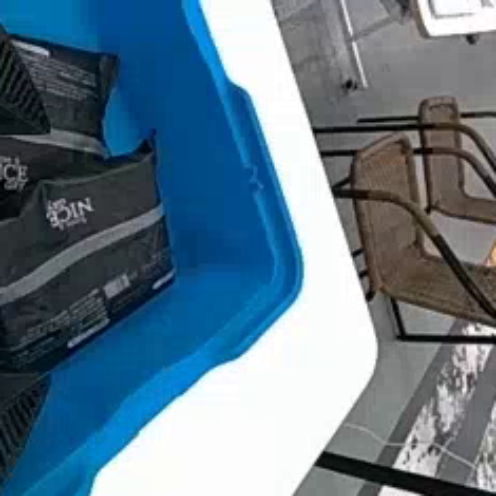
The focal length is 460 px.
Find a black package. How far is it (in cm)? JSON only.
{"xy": [24, 277], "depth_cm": 18.3}
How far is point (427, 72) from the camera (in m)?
2.867
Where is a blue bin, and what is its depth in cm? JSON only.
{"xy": [193, 330], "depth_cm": 22.8}
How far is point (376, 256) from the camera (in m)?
1.278
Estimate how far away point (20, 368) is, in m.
0.194
